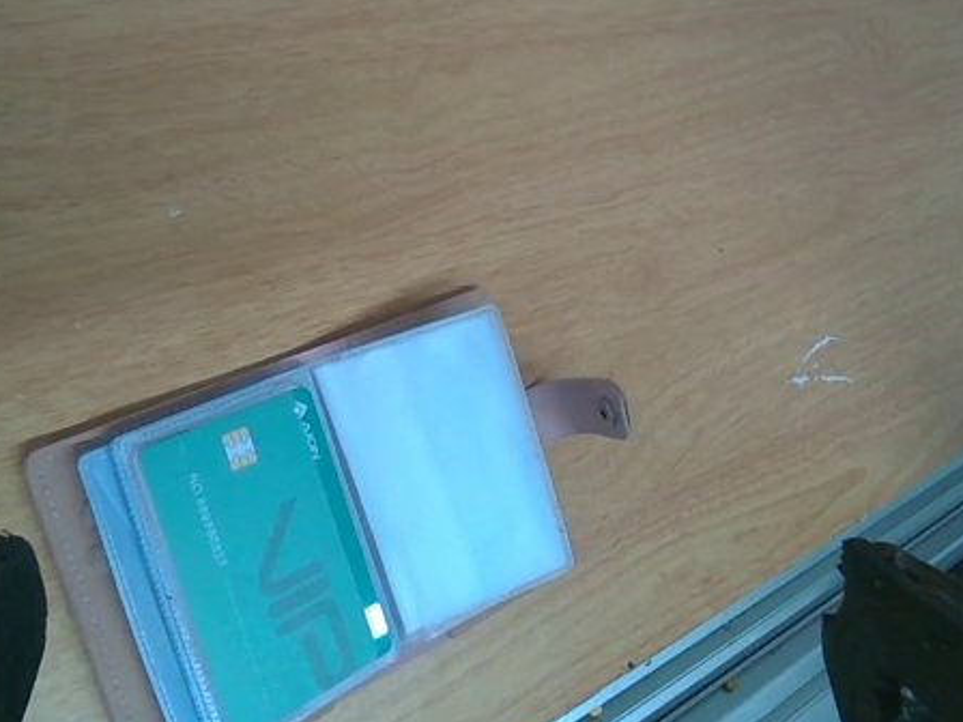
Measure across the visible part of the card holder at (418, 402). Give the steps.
Actual size ≈ 14.5 cm
Opposite edges: (84, 634), (547, 467)
Size in the image = √((547 − 84)² + (634 − 467)²) = 492 px
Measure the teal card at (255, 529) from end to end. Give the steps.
Actual size ≈ 8.6 cm
Opposite edges: (219, 418), (313, 701)
Size in the image = √((313 − 219)² + (701 − 418)²) = 298 px
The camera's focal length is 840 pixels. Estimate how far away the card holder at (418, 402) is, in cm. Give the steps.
Depth = focal length × actual size / size in the image = 840 × 14.5 / 492 = 24.8 cm
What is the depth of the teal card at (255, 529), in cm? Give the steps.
Depth = focal length × actual size / size in the image = 840 × 8.6 / 298 = 24.2 cm
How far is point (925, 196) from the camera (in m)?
0.462
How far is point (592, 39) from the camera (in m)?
0.349
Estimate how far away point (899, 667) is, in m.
0.079
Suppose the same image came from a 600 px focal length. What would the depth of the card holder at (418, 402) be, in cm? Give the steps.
Depth = focal length × actual size / size in the image = 600 × 14.5 / 492 = 17.7 cm
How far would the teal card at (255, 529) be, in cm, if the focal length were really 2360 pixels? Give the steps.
Depth = focal length × actual size / size in the image = 2360 × 8.6 / 298 = 68.1 cm
